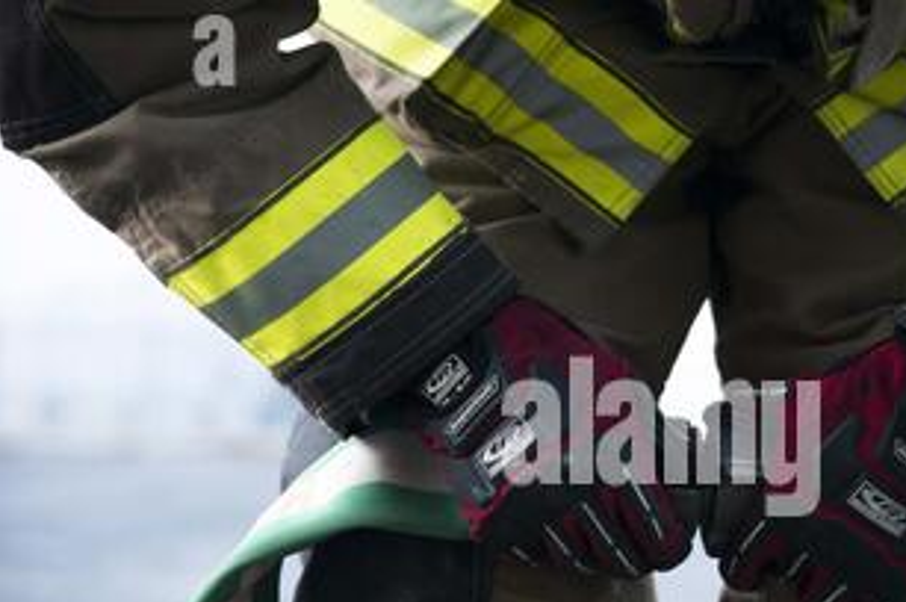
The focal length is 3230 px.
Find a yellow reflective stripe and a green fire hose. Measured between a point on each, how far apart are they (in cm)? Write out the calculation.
Yellow reflective stripe: pixel (290, 216), depth ~ 177.9 cm
Green fire hose: pixel (402, 494), depth ~ 185.3 cm
Offset across the image ~ 16.3 cm
Depth offset = 185.3 - 177.9 = 7.4 cm
Total distance = sqrt(offset across the image**2 + depth offset**2) = sqrt(16.3**2 + 7.4**2) = 17.9 cm
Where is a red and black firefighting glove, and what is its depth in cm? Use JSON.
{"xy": [863, 488], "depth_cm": 179.7}
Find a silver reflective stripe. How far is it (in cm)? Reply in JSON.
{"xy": [323, 252], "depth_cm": 177.8}
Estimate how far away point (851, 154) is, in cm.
189.8
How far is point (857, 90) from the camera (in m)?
1.881
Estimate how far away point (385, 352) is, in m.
1.783
